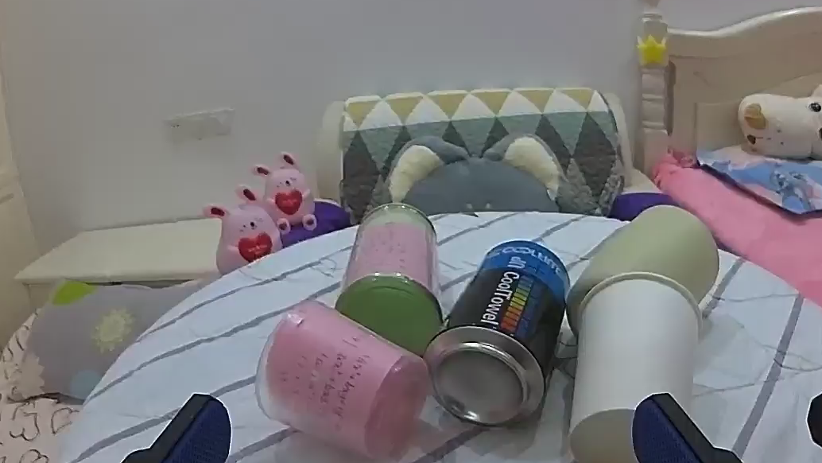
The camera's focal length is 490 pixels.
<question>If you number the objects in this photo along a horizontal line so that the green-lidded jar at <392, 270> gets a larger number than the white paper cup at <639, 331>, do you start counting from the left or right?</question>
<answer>right</answer>
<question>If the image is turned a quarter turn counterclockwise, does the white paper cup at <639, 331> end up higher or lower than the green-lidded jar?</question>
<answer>higher</answer>
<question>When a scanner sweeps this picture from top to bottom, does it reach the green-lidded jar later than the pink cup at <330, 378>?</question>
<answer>no</answer>
